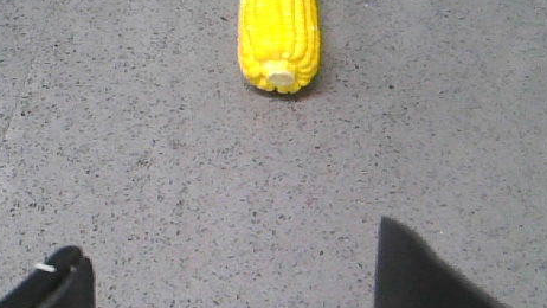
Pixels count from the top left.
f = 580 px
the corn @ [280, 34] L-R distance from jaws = 2.7 cm to the right.
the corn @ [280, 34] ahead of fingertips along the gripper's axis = 24.8 cm.
